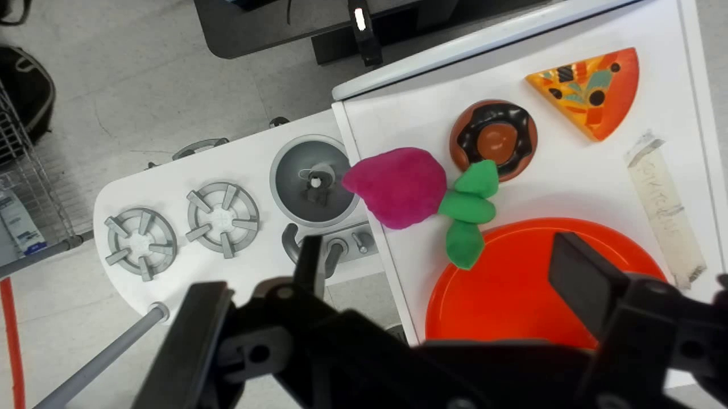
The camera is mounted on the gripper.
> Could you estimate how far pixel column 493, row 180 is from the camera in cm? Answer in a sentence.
Pixel column 493, row 180 appears at a camera distance of 28.8 cm.
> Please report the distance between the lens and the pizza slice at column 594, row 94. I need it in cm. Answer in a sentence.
The photo places the pizza slice at column 594, row 94 at a depth of 28.4 cm.
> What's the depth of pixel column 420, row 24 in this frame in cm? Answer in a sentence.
Seen from the camera, pixel column 420, row 24 lies at a depth of 95.1 cm.
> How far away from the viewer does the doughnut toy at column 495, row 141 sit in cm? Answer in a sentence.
Along the camera's viewing axis, the doughnut toy at column 495, row 141 is 28.9 cm out.
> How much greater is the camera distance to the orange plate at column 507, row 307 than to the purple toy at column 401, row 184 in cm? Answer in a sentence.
Subtracting the depth of the purple toy at column 401, row 184 from that of the orange plate at column 507, row 307 gives 5.1 cm.
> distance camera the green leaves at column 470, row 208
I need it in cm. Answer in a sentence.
The z-distance from the camera to the green leaves at column 470, row 208 is 30.1 cm.
